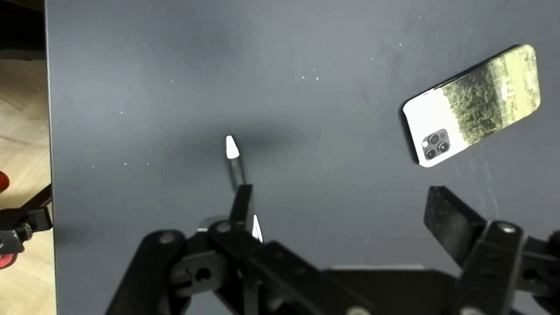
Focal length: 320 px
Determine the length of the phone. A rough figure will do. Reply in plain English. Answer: close to 150 mm
